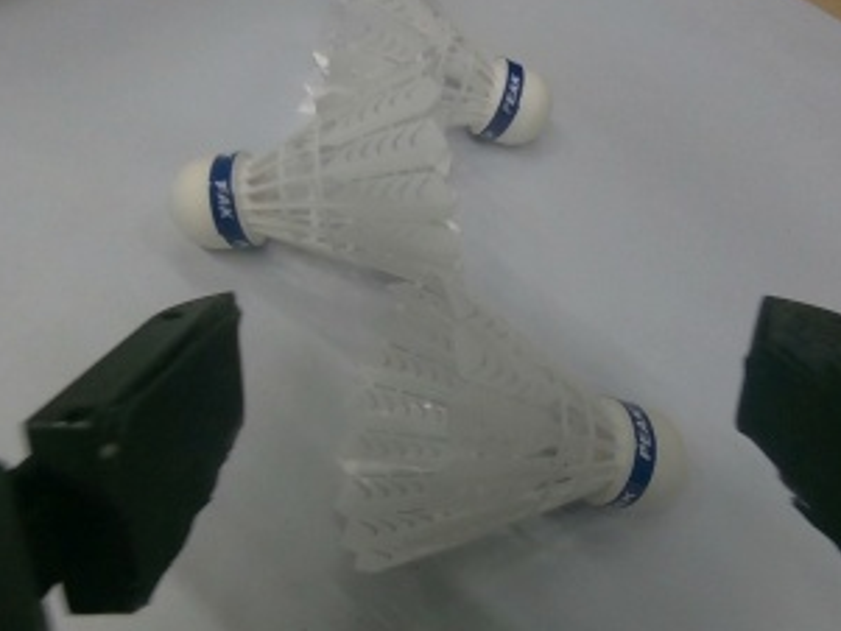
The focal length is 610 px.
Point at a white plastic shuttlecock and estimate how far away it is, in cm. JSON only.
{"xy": [484, 442], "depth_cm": 11.4}
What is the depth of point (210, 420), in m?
0.081
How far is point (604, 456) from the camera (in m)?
0.134
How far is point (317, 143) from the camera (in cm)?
14.7
